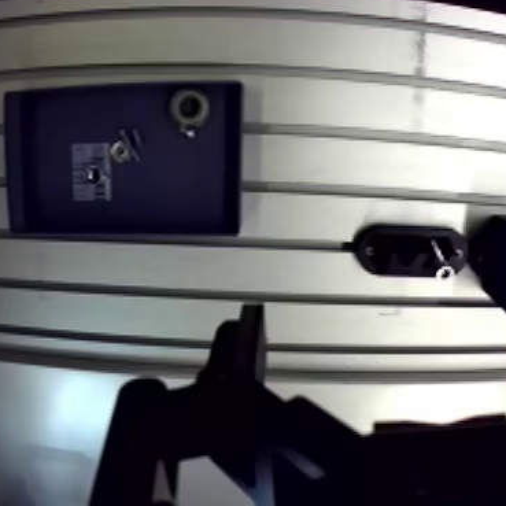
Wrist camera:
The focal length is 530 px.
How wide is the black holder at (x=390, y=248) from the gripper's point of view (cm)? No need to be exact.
I'd say 4 cm.

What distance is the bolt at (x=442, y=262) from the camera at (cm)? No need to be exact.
It's roughly 45 cm from the lens.

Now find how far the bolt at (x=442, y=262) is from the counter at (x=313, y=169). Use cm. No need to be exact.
14 cm

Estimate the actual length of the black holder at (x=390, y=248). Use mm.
It comes to about 107 mm.

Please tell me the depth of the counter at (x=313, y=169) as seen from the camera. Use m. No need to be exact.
Maybe 0.45 m.

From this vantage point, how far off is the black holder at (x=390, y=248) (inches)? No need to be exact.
Depth: 18 in.

